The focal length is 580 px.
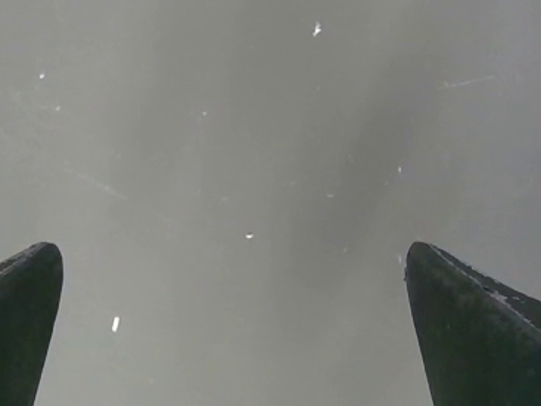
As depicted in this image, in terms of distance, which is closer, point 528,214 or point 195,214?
point 528,214

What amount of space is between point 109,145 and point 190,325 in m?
0.10

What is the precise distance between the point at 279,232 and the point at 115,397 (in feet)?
0.42

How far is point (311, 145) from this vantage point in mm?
281

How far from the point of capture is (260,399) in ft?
0.96

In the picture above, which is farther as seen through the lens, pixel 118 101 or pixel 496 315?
pixel 118 101

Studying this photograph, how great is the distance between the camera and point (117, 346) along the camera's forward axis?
312 mm

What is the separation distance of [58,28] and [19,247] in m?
0.12

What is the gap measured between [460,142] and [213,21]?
0.443ft

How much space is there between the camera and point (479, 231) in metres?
0.26

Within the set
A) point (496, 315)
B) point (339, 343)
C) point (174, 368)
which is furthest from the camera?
point (174, 368)

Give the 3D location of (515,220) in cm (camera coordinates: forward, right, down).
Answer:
(26.0, 10.8, 0.8)

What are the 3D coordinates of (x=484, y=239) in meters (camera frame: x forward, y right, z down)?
(0.264, 0.096, 0.016)

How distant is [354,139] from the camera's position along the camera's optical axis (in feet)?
0.90

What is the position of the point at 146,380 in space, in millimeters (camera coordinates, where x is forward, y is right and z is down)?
(309, -66, 94)

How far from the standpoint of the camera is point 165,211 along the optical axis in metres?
0.30

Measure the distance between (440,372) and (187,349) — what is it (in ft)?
0.64

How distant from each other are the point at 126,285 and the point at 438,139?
0.18m

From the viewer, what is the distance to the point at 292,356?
0.29 metres

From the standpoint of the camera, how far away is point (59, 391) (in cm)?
32.2

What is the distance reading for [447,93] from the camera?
0.867 ft

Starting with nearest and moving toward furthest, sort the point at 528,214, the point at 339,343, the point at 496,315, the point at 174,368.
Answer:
the point at 496,315 < the point at 528,214 < the point at 339,343 < the point at 174,368

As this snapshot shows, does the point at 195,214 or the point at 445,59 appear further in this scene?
the point at 195,214
